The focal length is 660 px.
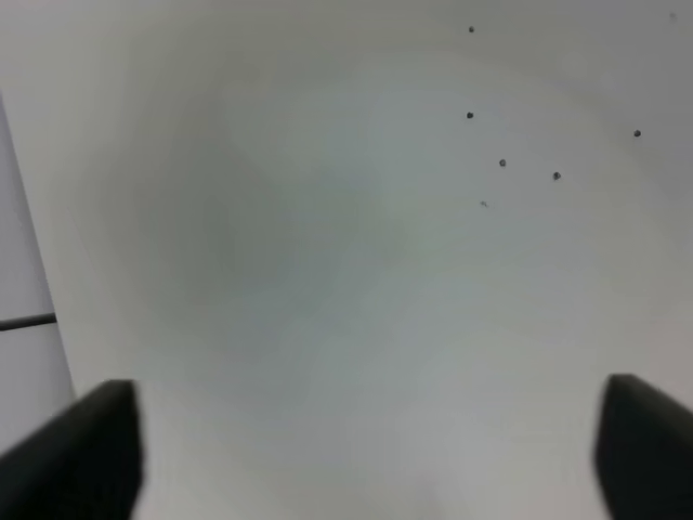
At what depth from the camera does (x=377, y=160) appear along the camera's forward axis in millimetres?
332

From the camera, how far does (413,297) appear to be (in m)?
0.325

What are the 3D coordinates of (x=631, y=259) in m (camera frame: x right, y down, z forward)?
(0.116, 0.001, 0.270)

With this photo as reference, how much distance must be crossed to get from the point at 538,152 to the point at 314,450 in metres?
0.197

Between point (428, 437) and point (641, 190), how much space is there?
0.494 ft

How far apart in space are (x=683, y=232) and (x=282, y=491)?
0.249 m

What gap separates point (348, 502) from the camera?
1.155ft

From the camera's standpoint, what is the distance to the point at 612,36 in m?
0.269

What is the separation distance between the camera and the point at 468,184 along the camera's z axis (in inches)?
12.06

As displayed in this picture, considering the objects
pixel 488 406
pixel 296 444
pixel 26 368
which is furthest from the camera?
pixel 26 368

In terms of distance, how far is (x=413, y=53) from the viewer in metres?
0.318

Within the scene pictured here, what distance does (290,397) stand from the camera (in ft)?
1.209

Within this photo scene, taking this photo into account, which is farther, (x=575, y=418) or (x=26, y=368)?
(x=26, y=368)

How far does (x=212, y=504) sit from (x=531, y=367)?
0.219 m

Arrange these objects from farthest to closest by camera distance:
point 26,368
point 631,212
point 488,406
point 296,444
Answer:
1. point 26,368
2. point 296,444
3. point 488,406
4. point 631,212

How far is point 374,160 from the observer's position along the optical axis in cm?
33.2

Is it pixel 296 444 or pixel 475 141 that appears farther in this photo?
pixel 296 444

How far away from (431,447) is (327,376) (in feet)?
0.220

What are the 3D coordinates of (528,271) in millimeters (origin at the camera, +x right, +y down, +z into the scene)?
(81, 7, 293)

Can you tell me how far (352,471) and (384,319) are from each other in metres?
0.085

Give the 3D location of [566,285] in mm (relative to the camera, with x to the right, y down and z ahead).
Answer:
(95, 12, 284)

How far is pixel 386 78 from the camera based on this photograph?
0.327 metres

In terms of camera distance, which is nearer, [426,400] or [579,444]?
[579,444]
